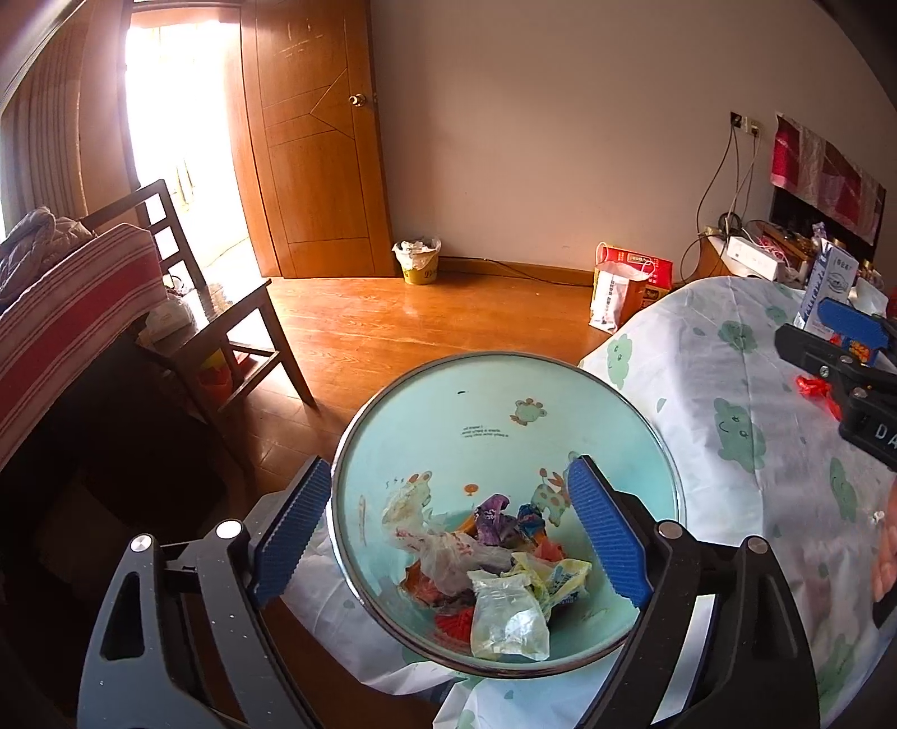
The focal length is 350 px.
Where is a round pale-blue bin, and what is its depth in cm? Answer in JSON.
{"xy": [481, 424], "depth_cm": 30.9}
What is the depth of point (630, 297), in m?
1.210
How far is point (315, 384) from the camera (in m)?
1.186
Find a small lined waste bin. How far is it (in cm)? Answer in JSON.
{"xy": [419, 257], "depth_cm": 161.5}
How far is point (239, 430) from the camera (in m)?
1.030
